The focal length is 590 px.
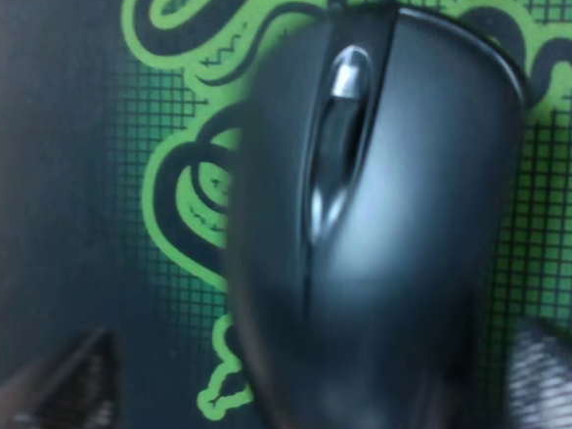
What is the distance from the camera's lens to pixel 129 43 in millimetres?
168

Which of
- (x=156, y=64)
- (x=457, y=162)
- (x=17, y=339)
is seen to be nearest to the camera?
(x=457, y=162)

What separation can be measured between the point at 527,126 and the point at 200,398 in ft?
0.37

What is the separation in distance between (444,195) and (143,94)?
0.301ft

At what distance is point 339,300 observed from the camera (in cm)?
12.6

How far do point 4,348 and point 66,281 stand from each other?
0.109 ft

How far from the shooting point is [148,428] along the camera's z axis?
0.579ft

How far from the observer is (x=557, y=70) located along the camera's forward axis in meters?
0.14

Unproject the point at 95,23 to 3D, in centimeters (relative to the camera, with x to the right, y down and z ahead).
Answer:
(-5.5, -5.5, 17.1)

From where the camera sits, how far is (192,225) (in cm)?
16.8

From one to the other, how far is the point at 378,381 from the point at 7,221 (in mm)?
126

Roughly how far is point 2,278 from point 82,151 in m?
0.05

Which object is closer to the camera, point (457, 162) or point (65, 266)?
point (457, 162)

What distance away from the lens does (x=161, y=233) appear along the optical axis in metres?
0.17

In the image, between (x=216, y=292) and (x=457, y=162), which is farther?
(x=216, y=292)

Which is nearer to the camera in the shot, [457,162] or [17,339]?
[457,162]

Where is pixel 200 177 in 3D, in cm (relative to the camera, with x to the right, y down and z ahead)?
(-2.4, -1.0, 16.6)

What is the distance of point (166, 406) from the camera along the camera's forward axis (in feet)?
0.57

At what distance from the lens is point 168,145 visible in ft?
0.55

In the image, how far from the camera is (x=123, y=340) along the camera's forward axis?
0.18 m

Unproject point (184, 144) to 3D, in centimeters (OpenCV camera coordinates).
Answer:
(-2.9, -2.0, 16.6)

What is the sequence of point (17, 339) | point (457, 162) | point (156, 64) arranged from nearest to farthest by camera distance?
point (457, 162) → point (156, 64) → point (17, 339)

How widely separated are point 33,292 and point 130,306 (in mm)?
34
